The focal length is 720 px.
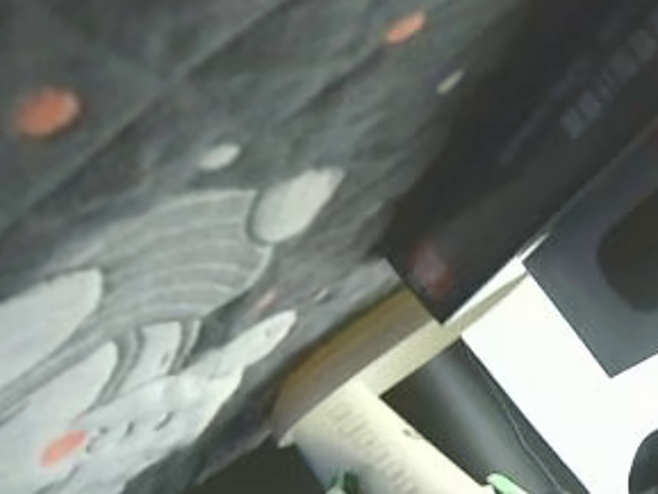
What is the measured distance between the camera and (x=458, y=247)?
0.239 m

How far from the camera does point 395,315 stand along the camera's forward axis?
31.5 cm

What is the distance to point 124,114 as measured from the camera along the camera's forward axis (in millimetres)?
113

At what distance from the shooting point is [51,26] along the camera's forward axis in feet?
0.307

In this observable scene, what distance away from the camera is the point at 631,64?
16.6 centimetres

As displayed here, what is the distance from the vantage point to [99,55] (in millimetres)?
101

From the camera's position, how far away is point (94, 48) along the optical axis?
10.0 cm

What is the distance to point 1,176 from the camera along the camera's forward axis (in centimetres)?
10.9

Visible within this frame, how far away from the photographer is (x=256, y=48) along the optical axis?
0.116 m
